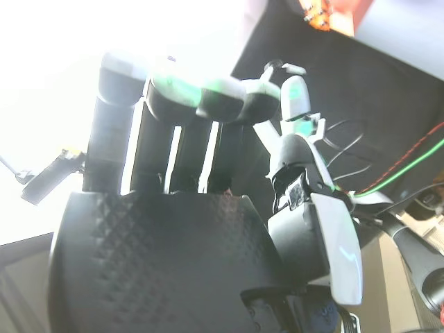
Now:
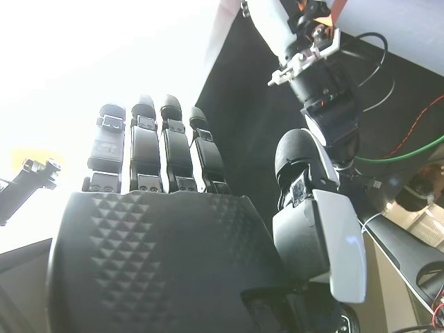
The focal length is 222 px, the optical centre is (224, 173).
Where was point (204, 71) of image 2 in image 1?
[223, 75]
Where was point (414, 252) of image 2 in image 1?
[424, 259]
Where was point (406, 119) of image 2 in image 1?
[419, 130]
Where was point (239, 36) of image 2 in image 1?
[258, 44]
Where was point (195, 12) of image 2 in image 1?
[220, 20]
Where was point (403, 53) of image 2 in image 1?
[418, 65]
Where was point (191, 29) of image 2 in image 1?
[214, 35]
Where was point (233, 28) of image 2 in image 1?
[253, 36]
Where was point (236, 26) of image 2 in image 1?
[255, 34]
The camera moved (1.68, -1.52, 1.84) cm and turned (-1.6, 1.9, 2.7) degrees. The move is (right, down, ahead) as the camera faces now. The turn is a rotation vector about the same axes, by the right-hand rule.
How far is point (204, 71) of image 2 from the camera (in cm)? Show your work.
Match in image 1: (223, 75)
Lens distortion: small
With the camera's turn undone = (223, 75) rotated by (1.6, -1.9, -2.7) degrees = (211, 68)
Parallax in x = 211 - 204 = 7 px, too small to triangulate
Depth ≈ 54.2 cm
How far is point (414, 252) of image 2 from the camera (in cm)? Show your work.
Match in image 1: (424, 259)
Lens distortion: too large to triangulate
Depth ≈ 39.1 cm
